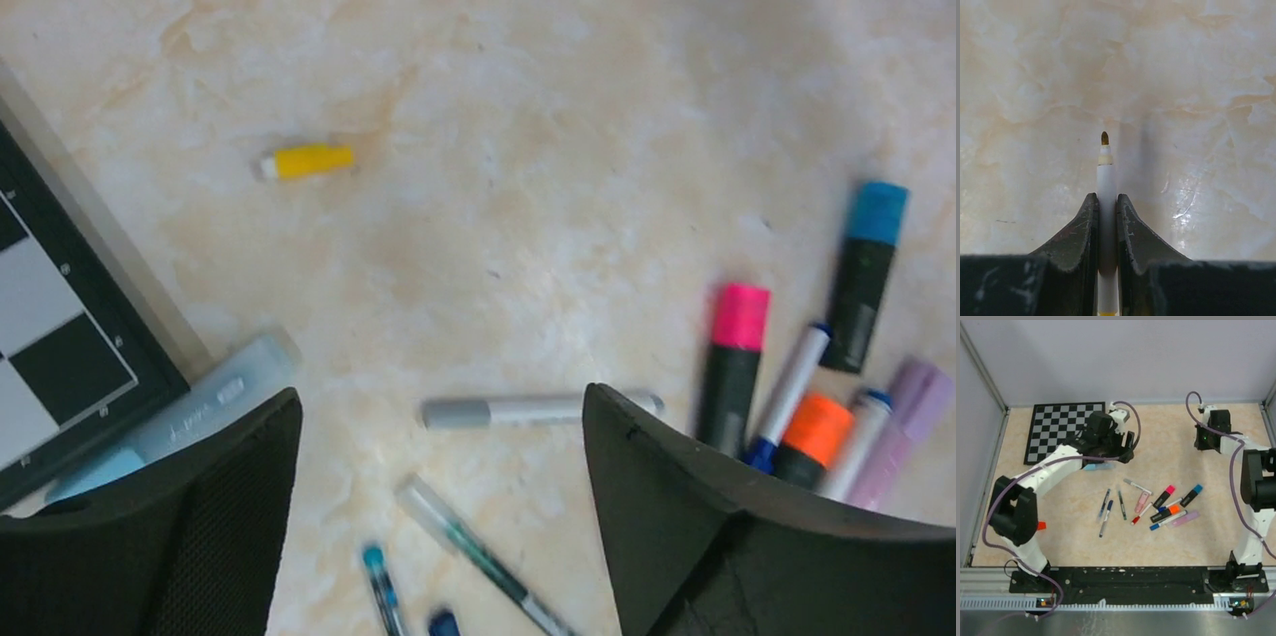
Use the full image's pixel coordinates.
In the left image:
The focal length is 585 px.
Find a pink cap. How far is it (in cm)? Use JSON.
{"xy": [740, 318], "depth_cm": 29.7}
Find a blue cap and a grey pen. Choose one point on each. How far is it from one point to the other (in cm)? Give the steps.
Blue cap: pixel (878, 214), depth ≈ 31.1 cm
Grey pen: pixel (526, 409), depth ≈ 28.4 cm
Offset in the image plane ≈ 21.9 cm
Depth offset = 31.1 - 28.4 = 2.7 cm
Straight-line distance = √(offset in the image plane² + depth offset²) = √(21.9² + 2.7²) = 22.1 cm
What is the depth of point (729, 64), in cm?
31.0
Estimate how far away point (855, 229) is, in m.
0.32
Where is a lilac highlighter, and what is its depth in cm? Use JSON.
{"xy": [917, 399], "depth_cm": 31.8}
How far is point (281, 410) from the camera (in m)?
0.13
